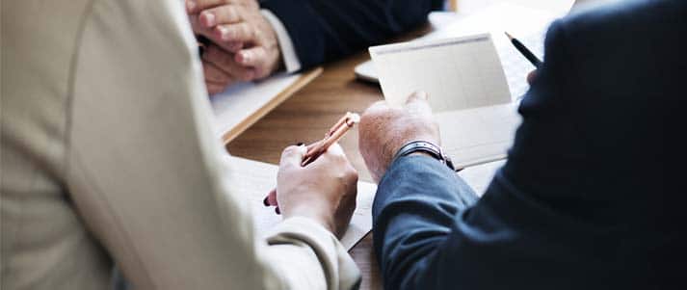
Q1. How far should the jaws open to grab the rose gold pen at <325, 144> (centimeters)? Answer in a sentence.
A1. The true width of the rose gold pen at <325, 144> is 1.2 cm.

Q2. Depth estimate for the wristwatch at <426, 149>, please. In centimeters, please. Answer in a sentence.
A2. In camera coordinates, the wristwatch at <426, 149> has a depth of 108.0 cm.

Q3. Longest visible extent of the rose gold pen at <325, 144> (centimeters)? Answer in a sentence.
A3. The span of the rose gold pen at <325, 144> along its longest direction is 13.4 cm.

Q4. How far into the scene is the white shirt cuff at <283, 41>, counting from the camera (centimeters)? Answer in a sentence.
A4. The distance between the lens and the white shirt cuff at <283, 41> is 145.2 cm.

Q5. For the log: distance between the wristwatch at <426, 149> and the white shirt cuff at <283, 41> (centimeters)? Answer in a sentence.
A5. The wristwatch at <426, 149> and the white shirt cuff at <283, 41> are 43.0 cm apart.

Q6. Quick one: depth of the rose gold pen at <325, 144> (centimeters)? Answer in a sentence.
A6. From the lens, the rose gold pen at <325, 144> is about 112.7 cm away.

